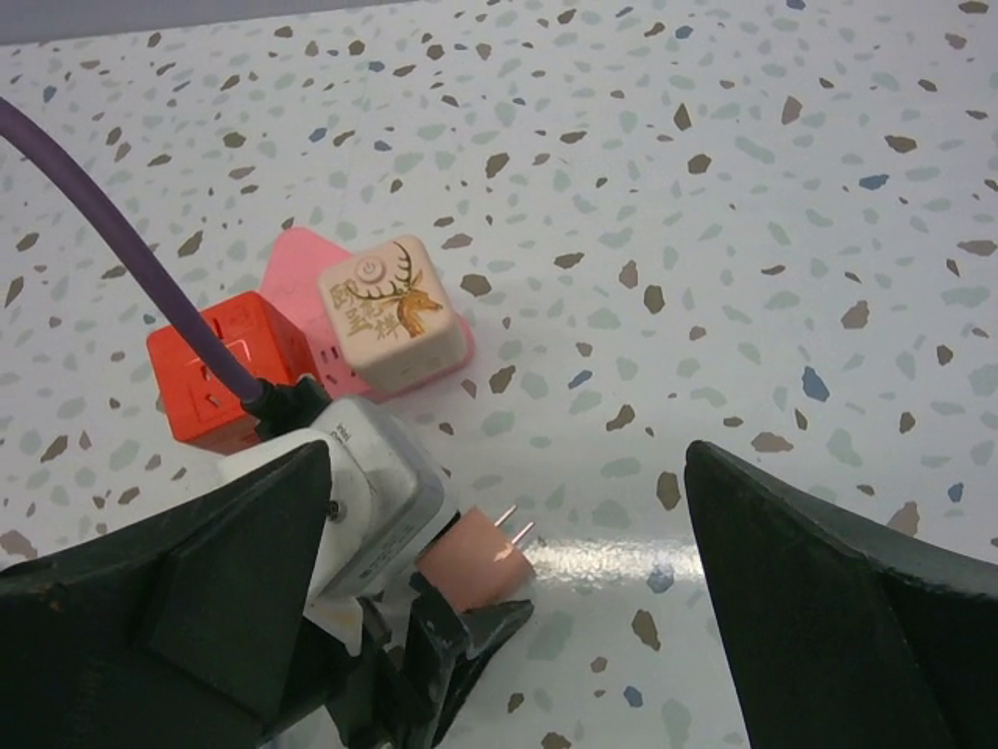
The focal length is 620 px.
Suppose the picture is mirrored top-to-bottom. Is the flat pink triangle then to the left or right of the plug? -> Left.
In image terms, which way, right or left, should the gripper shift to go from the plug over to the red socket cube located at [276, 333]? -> Left.
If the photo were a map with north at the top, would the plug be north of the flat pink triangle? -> No.
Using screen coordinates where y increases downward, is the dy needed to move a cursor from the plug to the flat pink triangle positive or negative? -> Negative.
